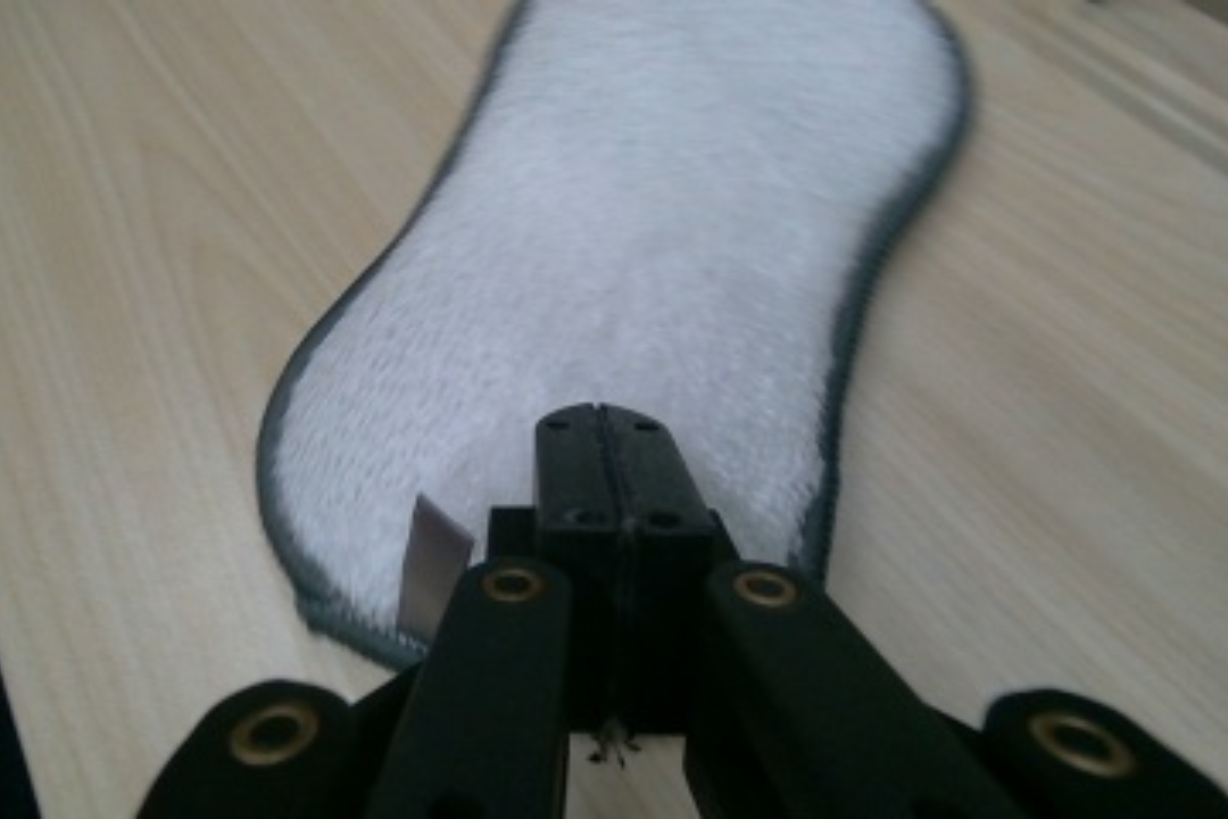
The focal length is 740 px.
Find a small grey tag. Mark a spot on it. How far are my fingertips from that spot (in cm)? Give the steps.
Where the fingertips would meet: pixel (579, 452), depth ≈ 11.2 cm
Small grey tag: pixel (438, 544), depth ≈ 11.3 cm
Ahead = object depth - fingertip depth = 11.3 - 11.2 = 0.1 cm
Right of the fingertips ≈ -2.1 cm
Down from the fingertips ≈ 1.4 cm
Straight-line distance = √(ahead² + right² + down²) = √(0.1² + (-2.1)² + 1.4²) = 2.5 cm
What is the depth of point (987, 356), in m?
0.13
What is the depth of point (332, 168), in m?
0.17
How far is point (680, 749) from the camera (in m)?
0.10
